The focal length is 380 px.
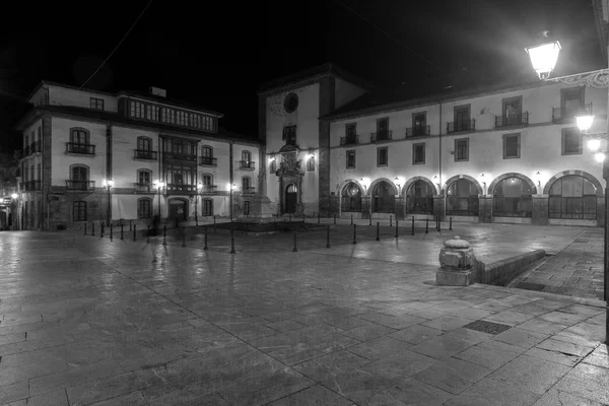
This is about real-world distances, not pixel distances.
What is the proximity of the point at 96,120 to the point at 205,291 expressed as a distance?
30.8m

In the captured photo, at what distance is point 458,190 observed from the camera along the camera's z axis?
33969 mm

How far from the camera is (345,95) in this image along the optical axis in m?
44.6

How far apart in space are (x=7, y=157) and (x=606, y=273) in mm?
54864

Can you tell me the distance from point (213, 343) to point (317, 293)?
2.85 metres

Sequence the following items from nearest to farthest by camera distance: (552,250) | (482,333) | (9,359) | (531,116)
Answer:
(9,359) < (482,333) < (552,250) < (531,116)

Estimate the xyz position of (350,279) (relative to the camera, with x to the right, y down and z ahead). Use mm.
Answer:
(1034, 1716, 8406)

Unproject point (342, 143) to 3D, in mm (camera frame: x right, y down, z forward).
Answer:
(4228, -6595, 41688)

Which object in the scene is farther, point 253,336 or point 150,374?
point 253,336

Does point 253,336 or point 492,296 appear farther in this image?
point 492,296

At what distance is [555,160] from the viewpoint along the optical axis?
28453 millimetres

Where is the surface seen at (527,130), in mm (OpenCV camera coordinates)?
(17735, -5777, 29875)

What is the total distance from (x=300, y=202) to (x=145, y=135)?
18371 mm

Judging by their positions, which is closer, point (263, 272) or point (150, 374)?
point (150, 374)

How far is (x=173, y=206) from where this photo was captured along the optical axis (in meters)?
38.1

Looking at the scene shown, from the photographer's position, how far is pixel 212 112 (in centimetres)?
4256

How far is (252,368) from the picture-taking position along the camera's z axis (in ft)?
12.6

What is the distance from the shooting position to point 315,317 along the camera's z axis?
5.61 m

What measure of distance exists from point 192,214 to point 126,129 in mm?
10489

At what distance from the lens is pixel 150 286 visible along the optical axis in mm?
7738

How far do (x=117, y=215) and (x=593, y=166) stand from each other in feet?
125

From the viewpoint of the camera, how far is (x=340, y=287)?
7590 millimetres

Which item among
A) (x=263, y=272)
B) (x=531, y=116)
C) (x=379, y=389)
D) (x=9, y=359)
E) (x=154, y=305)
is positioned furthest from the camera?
(x=531, y=116)
